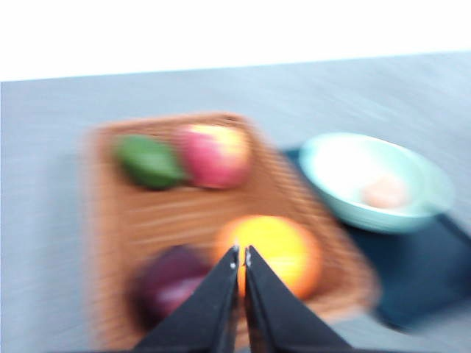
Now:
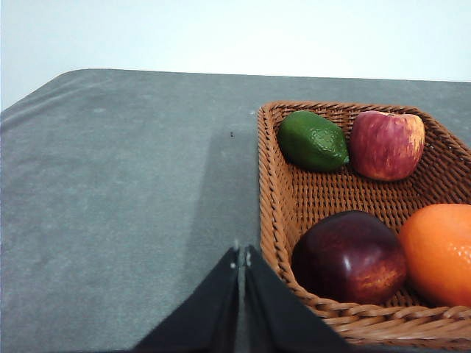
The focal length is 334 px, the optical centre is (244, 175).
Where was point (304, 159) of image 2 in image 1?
[140, 182]
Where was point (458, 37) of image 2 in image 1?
[280, 25]
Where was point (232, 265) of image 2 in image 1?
on the gripper
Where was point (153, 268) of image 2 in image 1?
out of view
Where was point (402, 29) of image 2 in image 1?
[230, 20]
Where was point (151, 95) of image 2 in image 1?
out of view
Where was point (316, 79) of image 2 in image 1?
[160, 72]
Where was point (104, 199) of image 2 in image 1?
out of view
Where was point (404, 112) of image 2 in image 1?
[227, 119]
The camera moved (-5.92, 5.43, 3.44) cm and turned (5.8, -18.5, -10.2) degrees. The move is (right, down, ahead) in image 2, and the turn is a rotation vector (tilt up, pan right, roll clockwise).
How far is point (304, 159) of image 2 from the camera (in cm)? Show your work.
Match in image 1: (140, 182)
Lens distortion: small
Without the rotation = (140, 182) rotated by (-5.8, 18.5, 10.2) degrees = (248, 207)
Shift in x = 248 − 304 = -56 px
Pixels from centre = 248 − 244 = 4 px
Depth = (focal length × move right − pixels from centre × move ahead) ÷ shift = (334 × (-5.92) − 4 × 3.44) ÷ (-56) = (-1977.28 − 13.76) ÷ (-56) = -1991.04 ÷ (-56) = 35.6 cm
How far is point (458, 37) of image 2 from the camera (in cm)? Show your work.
Match in image 1: (280, 25)
Lens distortion: small
Without the rotation = (280, 25) rotated by (-5.8, 18.5, 10.2) degrees = (419, 70)
Shift in x = 419 − 458 = -39 px
Pixels from centre = 419 − 244 = 175 px
Depth = (focal length × move right − pixels from centre × move ahead) ÷ shift = (334 × (-5.92) − 175 × 3.44) ÷ (-39) = (-1977.28 − 602) ÷ (-39) = -2579.28 ÷ (-39) = 66.1 cm
